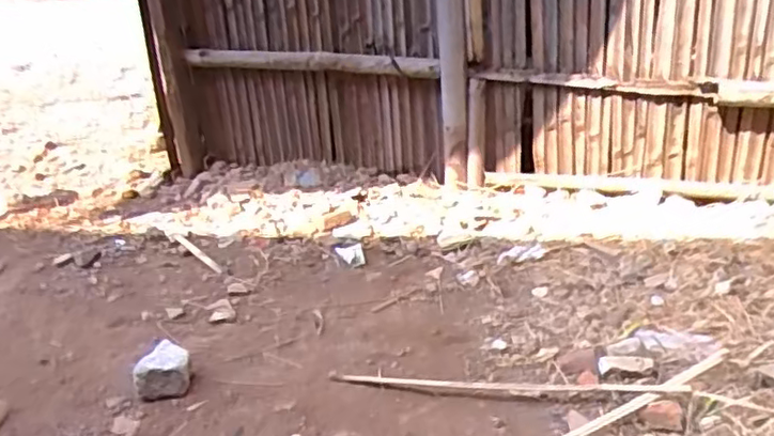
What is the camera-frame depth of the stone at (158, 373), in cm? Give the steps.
Edges: (162, 339), (162, 399)
Physical span across the view ~ 12.1 cm
Span in the image = 399 - 339 = 60 px
Focal length ~ 680 px
Depth = focal length * physical span / span in the image = 680 * 12.1 / 60 = 137.1 cm
